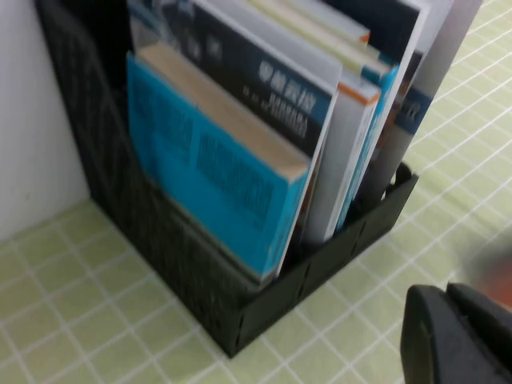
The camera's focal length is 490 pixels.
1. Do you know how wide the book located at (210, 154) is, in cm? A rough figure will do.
Approximately 18 cm.
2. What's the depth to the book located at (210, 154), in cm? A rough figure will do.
Approximately 36 cm.
